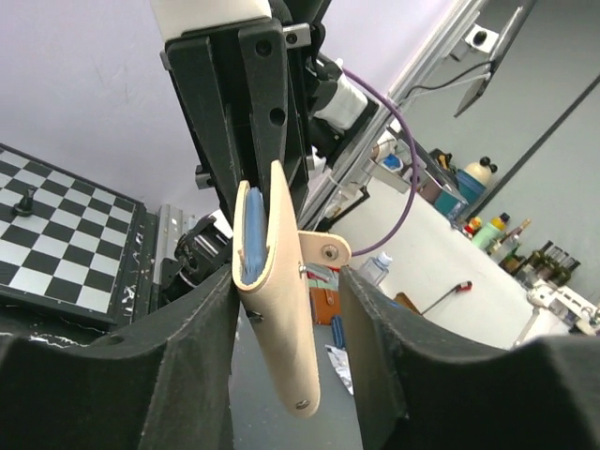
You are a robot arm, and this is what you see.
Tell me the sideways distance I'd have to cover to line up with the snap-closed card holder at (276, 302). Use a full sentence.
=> The sideways correction needed to align the end effector with the snap-closed card holder at (276, 302) is 0.4 centimeters left.
